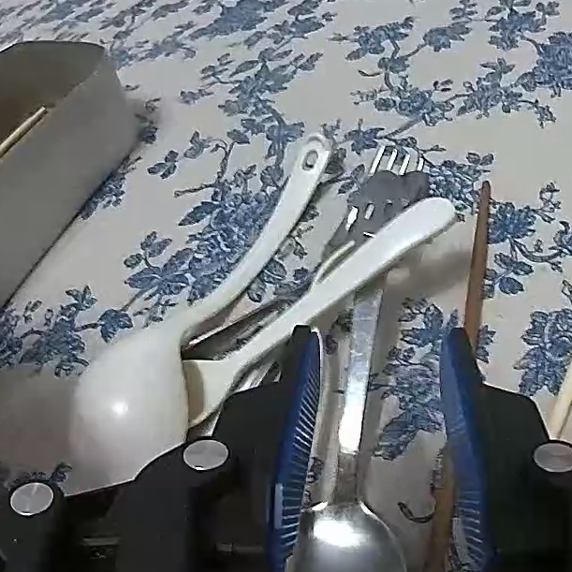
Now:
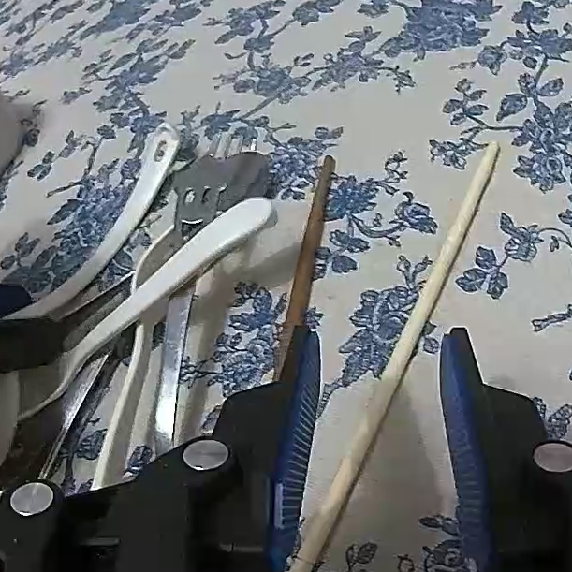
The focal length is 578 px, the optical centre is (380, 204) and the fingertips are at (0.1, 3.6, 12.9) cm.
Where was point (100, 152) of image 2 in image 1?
[233, 156]
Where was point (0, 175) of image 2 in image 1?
[114, 169]
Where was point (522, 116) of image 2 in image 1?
out of view
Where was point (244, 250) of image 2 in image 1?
[409, 266]
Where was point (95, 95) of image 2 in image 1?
[218, 98]
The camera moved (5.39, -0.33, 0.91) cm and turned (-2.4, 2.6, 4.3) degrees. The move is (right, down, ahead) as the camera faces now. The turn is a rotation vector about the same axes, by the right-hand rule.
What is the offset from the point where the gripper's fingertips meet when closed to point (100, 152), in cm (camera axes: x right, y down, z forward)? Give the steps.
In image 1: (233, 156)
Lens distortion: too large to triangulate
Depth ≈ 26.8 cm
Right of the camera ≈ -14.2 cm
Down from the camera ≈ -2.7 cm
From the fingertips = (right, down, depth) − fingertips = (-14.2, -2.7, 26.8) − (0.1, 3.6, 12.9) = (-14.3, -6.3, 13.9) cm
Between the fingers? no
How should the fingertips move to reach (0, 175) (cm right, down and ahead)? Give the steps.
In image 1: (114, 169)
Lens distortion: too large to triangulate
Depth ≈ 27.0 cm
Right of the camera ≈ -21.1 cm
Down from the camera ≈ -1.6 cm
From the fingertips = (right, down, depth) − fingertips = (-21.1, -1.6, 27.0) − (0.1, 3.6, 12.9) = (-21.2, -5.2, 14.1) cm
Between the fingers? no
